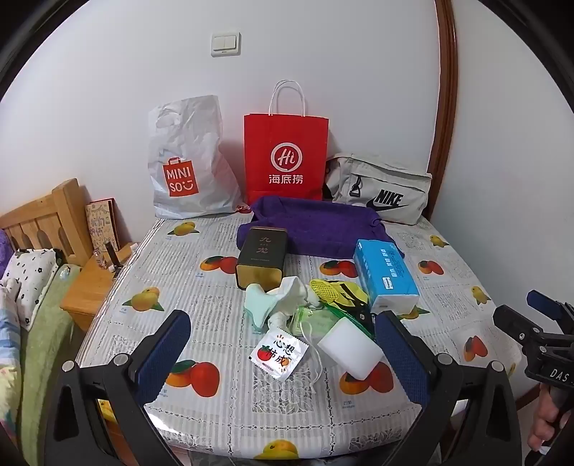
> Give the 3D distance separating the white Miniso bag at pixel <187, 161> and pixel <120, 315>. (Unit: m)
0.366
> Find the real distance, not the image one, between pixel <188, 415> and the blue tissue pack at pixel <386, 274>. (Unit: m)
0.373
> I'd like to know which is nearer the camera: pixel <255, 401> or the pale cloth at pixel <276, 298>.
pixel <255, 401>
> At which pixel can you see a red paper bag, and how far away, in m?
<285, 154>, 0.559 m
